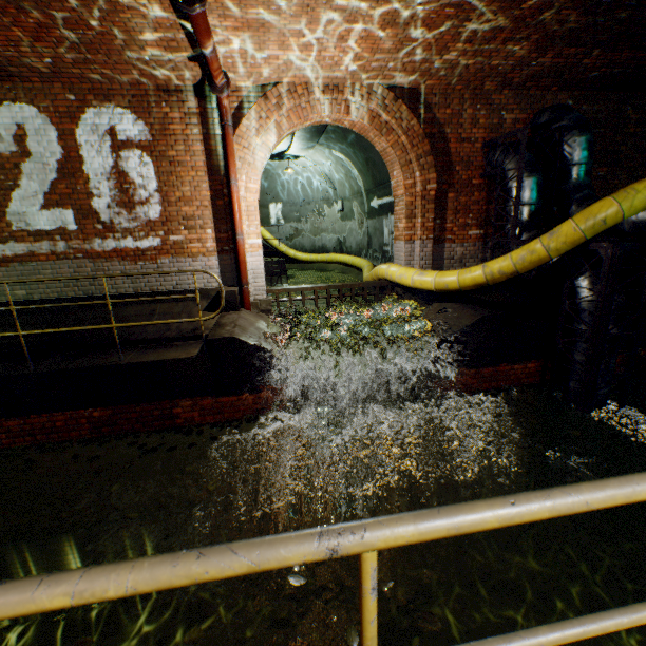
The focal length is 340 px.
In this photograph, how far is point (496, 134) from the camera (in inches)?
290

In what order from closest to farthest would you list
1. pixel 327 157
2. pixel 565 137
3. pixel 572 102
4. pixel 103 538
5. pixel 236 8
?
pixel 236 8 < pixel 103 538 < pixel 565 137 < pixel 572 102 < pixel 327 157

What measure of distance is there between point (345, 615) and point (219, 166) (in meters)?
8.66

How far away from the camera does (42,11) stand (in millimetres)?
4522

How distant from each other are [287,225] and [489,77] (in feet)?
36.3

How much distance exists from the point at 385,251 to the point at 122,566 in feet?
36.3

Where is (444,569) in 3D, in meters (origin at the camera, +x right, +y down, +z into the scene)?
(2.37, 4.80, 6.54)

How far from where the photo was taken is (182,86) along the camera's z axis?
6.24m

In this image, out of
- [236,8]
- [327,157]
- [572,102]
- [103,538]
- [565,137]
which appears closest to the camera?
[236,8]

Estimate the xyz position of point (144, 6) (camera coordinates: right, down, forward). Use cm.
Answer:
(-238, -421, 453)

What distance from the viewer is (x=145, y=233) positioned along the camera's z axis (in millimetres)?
6780

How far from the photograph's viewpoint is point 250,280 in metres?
7.24

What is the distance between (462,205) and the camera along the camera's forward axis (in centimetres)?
765

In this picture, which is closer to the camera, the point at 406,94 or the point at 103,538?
the point at 103,538

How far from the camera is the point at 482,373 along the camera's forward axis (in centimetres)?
623

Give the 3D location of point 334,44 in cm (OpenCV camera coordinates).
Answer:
(18, -453, 553)

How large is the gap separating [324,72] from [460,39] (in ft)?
7.62

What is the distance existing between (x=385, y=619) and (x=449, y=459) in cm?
295

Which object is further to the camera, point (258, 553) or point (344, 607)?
point (344, 607)

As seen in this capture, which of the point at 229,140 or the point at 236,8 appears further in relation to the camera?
the point at 229,140

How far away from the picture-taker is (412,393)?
6.20 m

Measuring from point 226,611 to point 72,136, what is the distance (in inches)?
354

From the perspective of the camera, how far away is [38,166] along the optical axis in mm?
6217
